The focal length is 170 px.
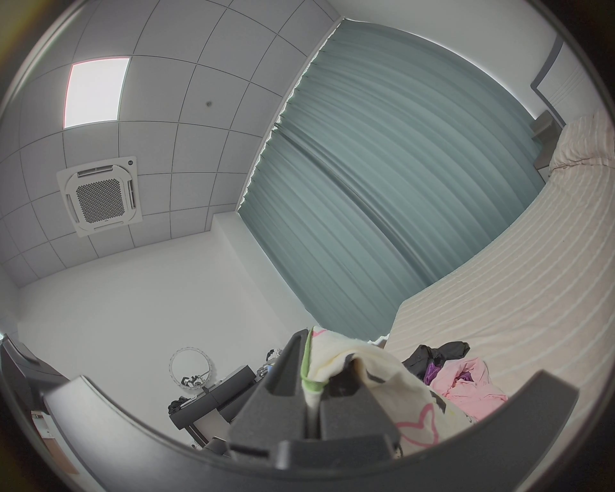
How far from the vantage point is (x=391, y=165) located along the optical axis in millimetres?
1254

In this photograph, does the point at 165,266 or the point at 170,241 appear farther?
the point at 170,241

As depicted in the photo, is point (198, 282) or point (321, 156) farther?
point (198, 282)

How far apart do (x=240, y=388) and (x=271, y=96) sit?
3.26 meters

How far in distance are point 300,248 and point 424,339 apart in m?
1.69

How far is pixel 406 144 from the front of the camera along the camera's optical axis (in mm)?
1125

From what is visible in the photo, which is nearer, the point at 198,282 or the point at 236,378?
the point at 236,378

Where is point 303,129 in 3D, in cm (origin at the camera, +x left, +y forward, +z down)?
(4.2, 166.6, -134.3)

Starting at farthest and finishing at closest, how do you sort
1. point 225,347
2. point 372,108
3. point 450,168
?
1. point 225,347
2. point 372,108
3. point 450,168

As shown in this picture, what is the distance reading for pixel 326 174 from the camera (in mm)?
1652

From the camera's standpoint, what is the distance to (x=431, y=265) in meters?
1.24

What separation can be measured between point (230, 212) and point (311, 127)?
1959 millimetres

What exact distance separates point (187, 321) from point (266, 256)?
4.788 feet

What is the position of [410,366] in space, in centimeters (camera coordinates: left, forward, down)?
(-37.3, 45.9, 43.3)

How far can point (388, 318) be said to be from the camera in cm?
160.3

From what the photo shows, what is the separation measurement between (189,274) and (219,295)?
553 mm

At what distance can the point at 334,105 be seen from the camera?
4.531 feet

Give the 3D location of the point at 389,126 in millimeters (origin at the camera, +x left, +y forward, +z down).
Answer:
(-716, 1162, -1042)

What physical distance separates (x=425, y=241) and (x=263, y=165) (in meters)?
2.21

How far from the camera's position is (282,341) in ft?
6.89

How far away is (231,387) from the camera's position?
1.26m

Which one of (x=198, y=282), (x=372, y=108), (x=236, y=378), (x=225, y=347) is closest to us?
(x=372, y=108)

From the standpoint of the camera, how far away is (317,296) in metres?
2.17
